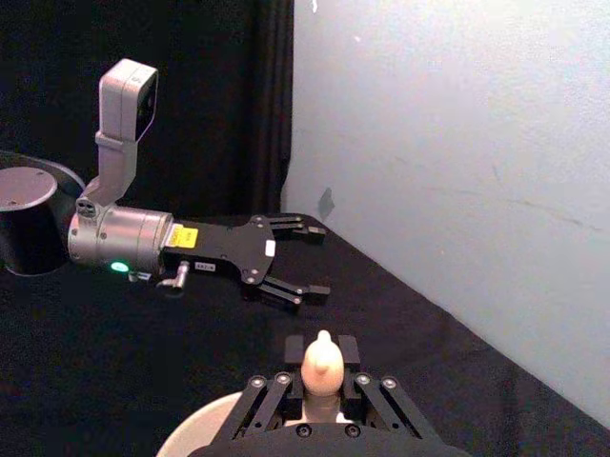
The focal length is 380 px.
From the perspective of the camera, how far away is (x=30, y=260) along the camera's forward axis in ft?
1.029

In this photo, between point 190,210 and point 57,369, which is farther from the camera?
point 190,210

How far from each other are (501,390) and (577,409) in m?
0.068

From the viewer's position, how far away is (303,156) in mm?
903

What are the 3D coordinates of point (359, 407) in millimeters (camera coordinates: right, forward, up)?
(20, 132, -63)

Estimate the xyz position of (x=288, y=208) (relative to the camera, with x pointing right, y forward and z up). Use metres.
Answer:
(-0.039, 1.014, 0.053)

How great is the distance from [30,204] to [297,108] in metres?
0.703

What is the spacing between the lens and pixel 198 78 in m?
0.874

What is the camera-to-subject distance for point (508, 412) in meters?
0.354

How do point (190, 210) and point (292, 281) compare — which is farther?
point (190, 210)

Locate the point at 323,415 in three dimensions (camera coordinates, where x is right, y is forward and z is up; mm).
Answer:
(8, 144, -72)

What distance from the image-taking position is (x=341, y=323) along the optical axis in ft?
1.557

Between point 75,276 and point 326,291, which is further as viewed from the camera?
point 75,276

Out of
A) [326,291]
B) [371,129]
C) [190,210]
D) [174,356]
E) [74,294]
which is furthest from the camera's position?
[190,210]

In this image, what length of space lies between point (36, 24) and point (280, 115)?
51.9 cm

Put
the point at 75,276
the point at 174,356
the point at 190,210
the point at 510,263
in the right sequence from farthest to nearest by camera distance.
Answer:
1. the point at 190,210
2. the point at 75,276
3. the point at 510,263
4. the point at 174,356

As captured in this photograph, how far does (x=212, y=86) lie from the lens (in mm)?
892

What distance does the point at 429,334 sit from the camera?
0.464 meters

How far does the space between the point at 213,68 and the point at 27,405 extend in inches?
30.58

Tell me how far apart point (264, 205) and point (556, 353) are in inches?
29.14

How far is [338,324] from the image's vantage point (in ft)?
1.547

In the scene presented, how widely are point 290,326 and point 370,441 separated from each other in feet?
1.224

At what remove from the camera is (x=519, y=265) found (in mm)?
426
